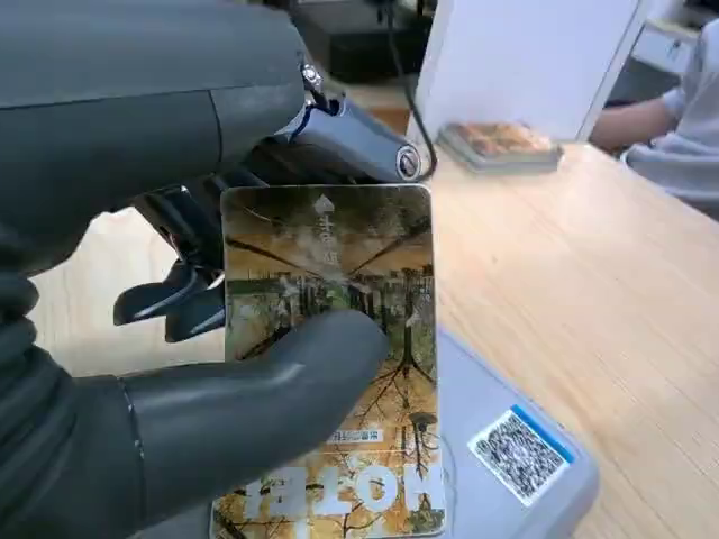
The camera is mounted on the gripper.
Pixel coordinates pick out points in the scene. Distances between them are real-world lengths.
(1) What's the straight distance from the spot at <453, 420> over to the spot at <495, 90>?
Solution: Around 319 millimetres
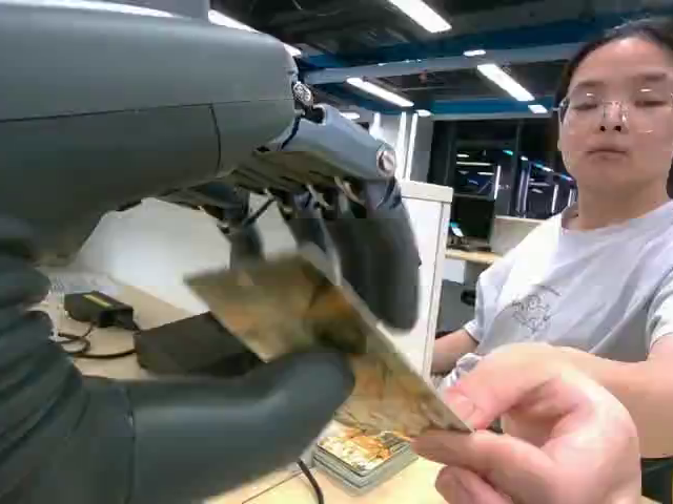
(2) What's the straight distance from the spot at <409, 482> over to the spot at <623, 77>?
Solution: Around 504 millimetres
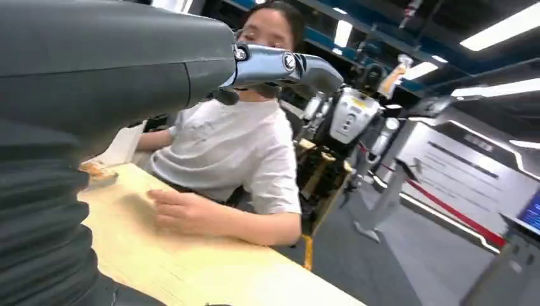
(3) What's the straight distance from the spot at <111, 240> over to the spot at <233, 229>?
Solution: Around 205 millimetres
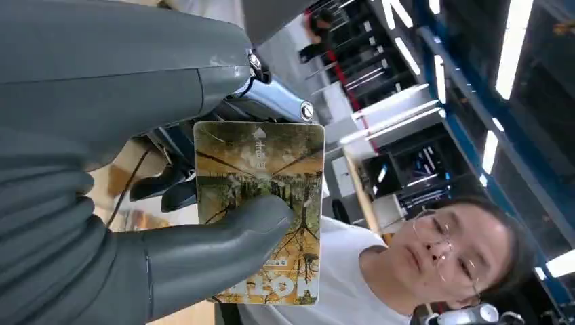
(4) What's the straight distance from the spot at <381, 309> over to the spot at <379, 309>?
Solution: Around 4 millimetres
